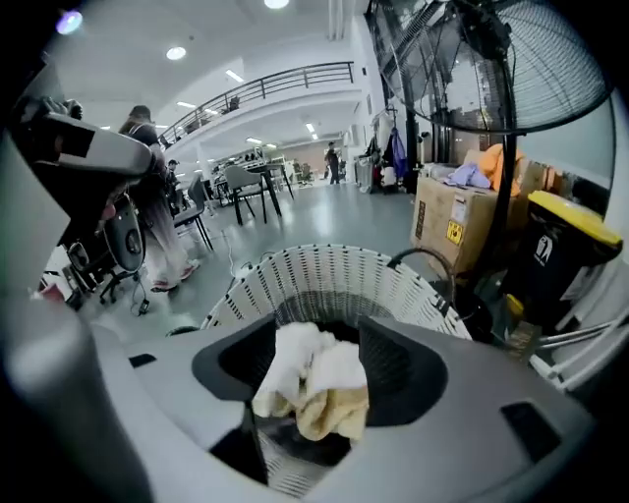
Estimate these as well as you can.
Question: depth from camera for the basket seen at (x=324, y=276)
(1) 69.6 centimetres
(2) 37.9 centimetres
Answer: 2

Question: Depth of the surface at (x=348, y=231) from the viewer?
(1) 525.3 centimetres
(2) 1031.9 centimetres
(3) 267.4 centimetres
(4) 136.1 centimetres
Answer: 4

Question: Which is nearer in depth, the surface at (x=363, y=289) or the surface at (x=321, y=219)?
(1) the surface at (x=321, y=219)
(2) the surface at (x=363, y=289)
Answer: 2

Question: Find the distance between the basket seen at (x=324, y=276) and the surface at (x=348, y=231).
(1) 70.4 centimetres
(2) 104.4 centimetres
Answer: 2

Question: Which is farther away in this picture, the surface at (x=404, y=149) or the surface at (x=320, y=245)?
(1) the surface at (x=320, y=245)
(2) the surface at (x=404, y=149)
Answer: 2

